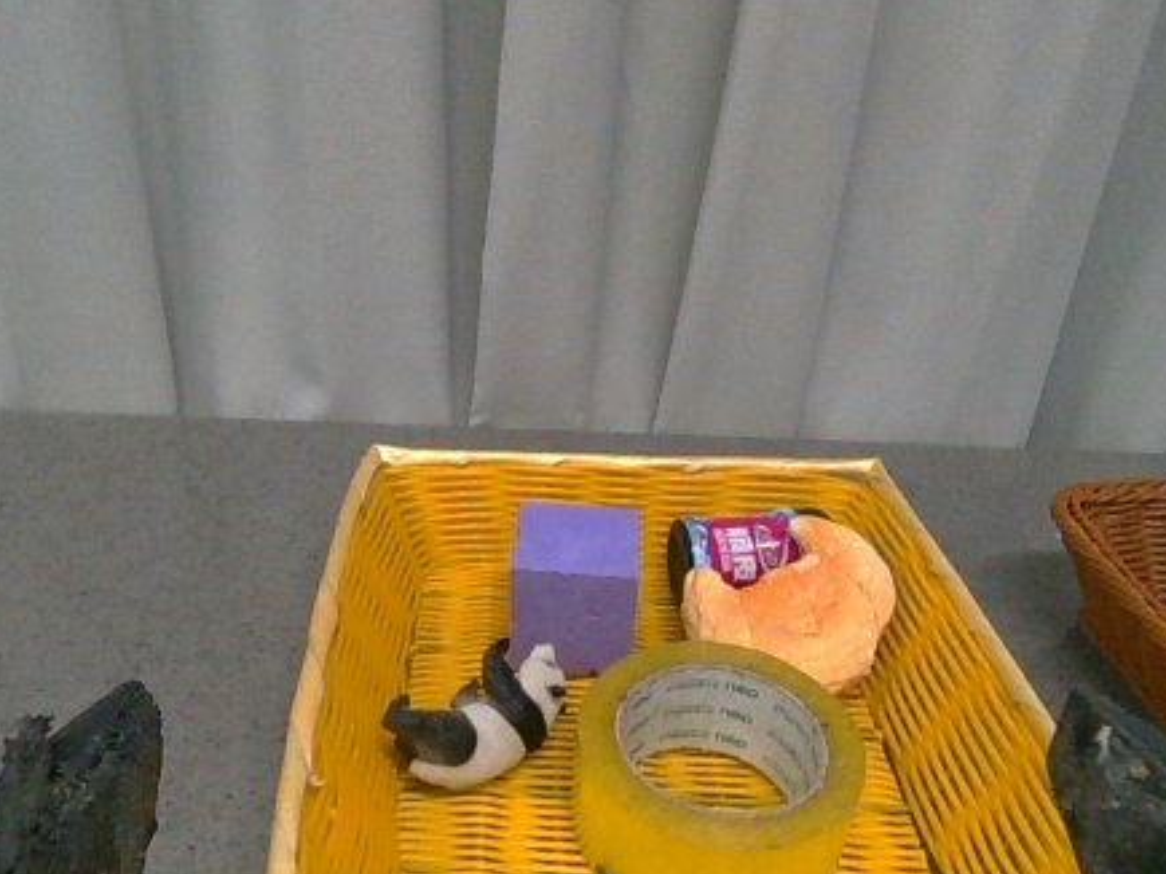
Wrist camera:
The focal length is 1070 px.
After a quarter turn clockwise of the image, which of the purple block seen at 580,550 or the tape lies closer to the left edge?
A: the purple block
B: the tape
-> B
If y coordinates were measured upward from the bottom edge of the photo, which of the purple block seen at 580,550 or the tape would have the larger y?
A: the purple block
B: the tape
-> A
